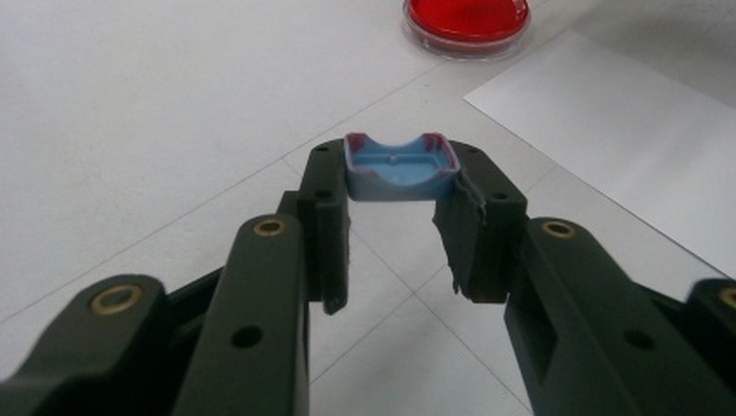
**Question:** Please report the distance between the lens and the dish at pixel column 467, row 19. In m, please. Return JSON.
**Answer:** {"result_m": 0.231}

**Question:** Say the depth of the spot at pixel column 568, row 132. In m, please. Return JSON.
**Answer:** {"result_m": 0.194}

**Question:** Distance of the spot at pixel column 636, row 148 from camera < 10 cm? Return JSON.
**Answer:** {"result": false}

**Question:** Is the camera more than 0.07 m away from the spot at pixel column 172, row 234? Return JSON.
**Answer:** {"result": true}

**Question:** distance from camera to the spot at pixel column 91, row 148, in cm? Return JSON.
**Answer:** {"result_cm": 18.8}

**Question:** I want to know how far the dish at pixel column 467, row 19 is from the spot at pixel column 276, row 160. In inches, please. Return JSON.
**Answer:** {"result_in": 5.8}

